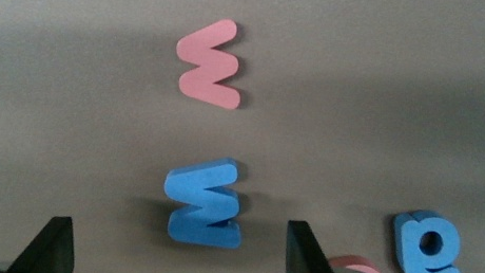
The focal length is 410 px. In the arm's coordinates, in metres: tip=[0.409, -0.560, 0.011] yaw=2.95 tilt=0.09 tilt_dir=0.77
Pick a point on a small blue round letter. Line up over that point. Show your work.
Small blue round letter: at (429, 249)
Spot straight below the gripper: (182, 229)
Gap right in the picture ~ 0.106 m
Gap up in the picture ~ -0.011 m
Picture right, in the arm's axes = (cos(yaw), sin(yaw)) = (cos(2.95), sin(2.95)) = (-0.982, 0.190)
Picture up, in the arm's axes = (-sin(yaw), cos(yaw)) = (-0.190, -0.982)
Move = gap right * picture right + gap up * picture up = 0.106 * (-0.982, 0.190) + (-0.011) * (-0.190, -0.982) = (-0.102, 0.031) m
Goal = tip + move = (0.409, -0.560) + (-0.102, 0.031) = (0.307, -0.529) m
Length of the move = sqrt((-0.102)**2 + 0.031**2) = 0.107 m
Lined up to begin with (within 0.02 m)? 0.107 >= 0.02, so no
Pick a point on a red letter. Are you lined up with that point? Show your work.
Red letter: at (210, 64)
Spot straight below the gripper: (182, 229)
Gap right in the picture ~ 0.013 m
Gap up in the picture ~ 0.071 m
Picture right, in the arm's axes = (cos(yaw), sin(yaw)) = (cos(2.95), sin(2.95)) = (-0.982, 0.190)
Picture up, in the arm's axes = (-sin(yaw), cos(yaw)) = (-0.190, -0.982)
Move = gap right * picture right + gap up * picture up = 0.013 * (-0.982, 0.190) + 0.071 * (-0.190, -0.982) = (-0.026, -0.067) m
Goal = tip + move = (0.409, -0.560) + (-0.026, -0.067) = (0.383, -0.627) m
Length of the move = sqrt((-0.026)**2 + (-0.067)**2) = 0.072 m
Lined up (within 0.02 m)? 0.072 >= 0.02, so no
